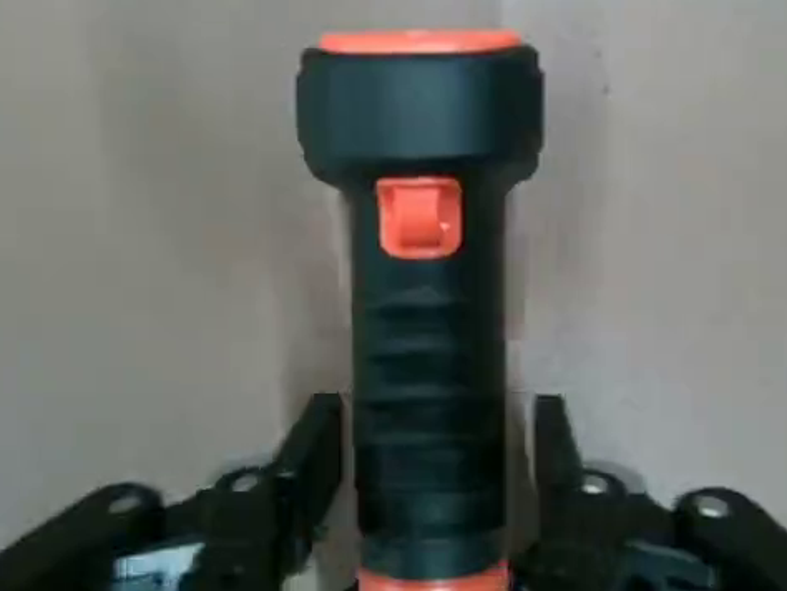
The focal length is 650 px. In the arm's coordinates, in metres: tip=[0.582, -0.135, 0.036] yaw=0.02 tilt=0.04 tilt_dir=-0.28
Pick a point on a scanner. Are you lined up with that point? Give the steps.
Scanner: at (425, 357)
Going straight down, the gripper lands at: (440, 425)
Error right in the image: about 0.000 m
Error up in the image: about 0.029 m
Image right, in the arm's axes = (cos(yaw), sin(yaw)) = (cos(0.02), sin(0.02)) = (1.000, 0.020)
Image up, in the arm's axes = (-sin(yaw), cos(yaw)) = (-0.020, 1.000)
Move = error right * image right + error up * image up = 0.000 * (1.000, 0.020) + 0.029 * (-0.020, 1.000) = (-0.001, 0.029) m
Target = tip + move = (0.582, -0.135) + (-0.001, 0.029) = (0.581, -0.106) m
Distance to move = sqrt((-0.001)^2 + 0.029^2) = 0.029 m
Lined up (within 0.02 m)? 0.029 >= 0.02, so no
